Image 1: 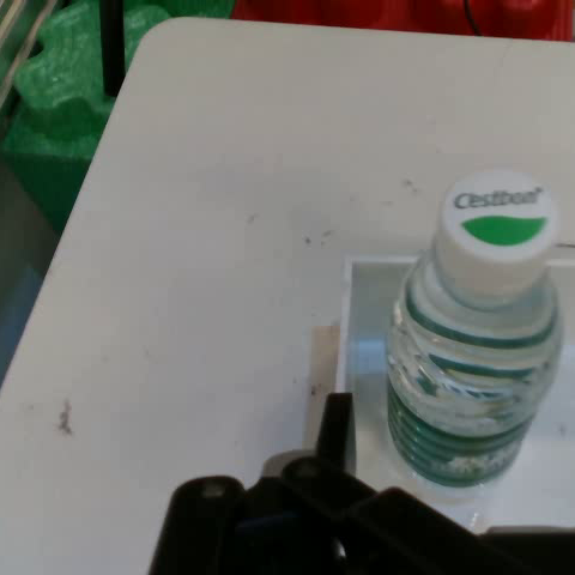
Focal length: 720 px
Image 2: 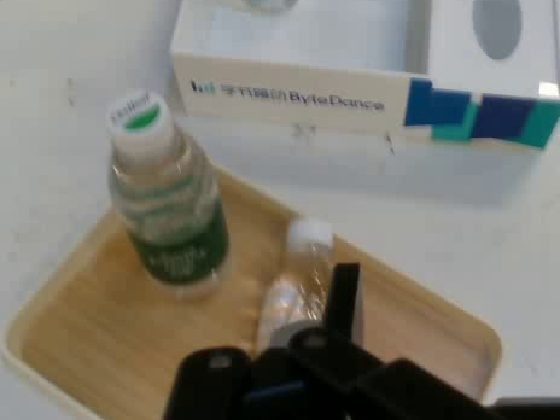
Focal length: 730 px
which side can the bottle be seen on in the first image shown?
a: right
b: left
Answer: a: right
